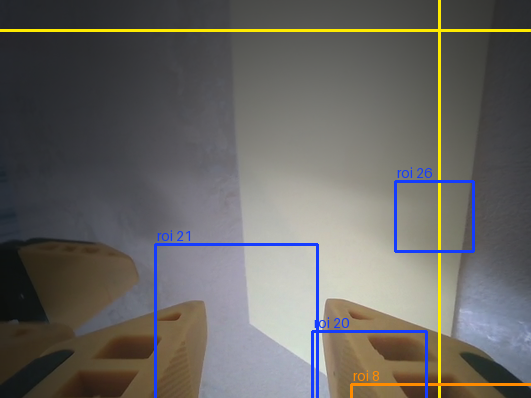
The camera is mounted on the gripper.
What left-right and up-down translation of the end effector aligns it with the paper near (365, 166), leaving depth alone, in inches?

right 1.4 inches, then up 1.1 inches

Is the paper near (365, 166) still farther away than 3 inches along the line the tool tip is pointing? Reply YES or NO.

NO

